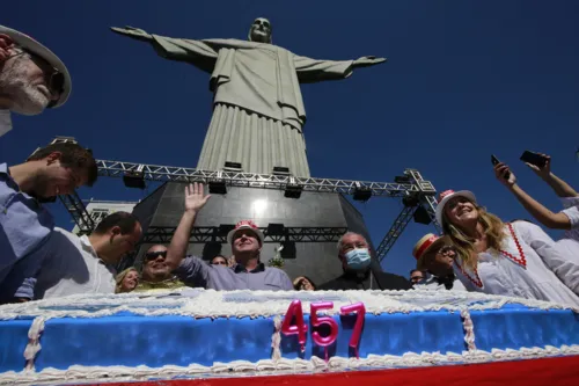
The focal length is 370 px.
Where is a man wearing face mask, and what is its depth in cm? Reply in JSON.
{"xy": [361, 268], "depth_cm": 237.0}
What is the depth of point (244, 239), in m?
2.120
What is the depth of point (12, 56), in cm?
118.7
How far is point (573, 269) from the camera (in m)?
1.426
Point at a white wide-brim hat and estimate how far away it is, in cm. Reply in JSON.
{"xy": [447, 197], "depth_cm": 173.7}
